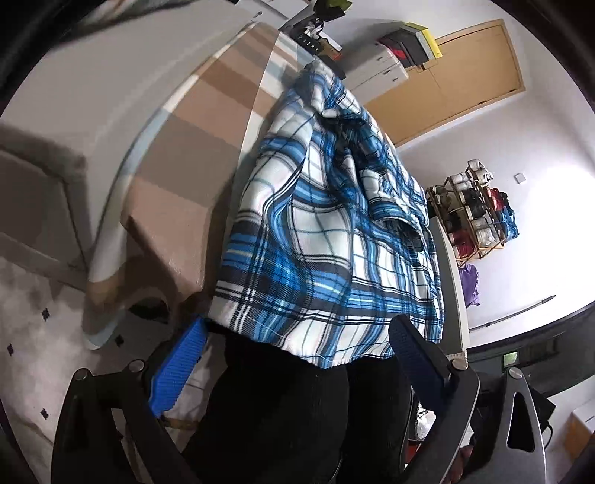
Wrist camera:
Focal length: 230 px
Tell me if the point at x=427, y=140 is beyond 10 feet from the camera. nope
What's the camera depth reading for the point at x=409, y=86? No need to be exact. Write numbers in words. five feet
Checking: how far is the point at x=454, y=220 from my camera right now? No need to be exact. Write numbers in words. four feet
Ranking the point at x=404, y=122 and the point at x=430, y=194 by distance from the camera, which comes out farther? the point at x=404, y=122
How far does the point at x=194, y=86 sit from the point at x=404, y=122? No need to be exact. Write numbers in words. eight feet
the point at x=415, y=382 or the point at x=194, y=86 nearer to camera the point at x=415, y=382
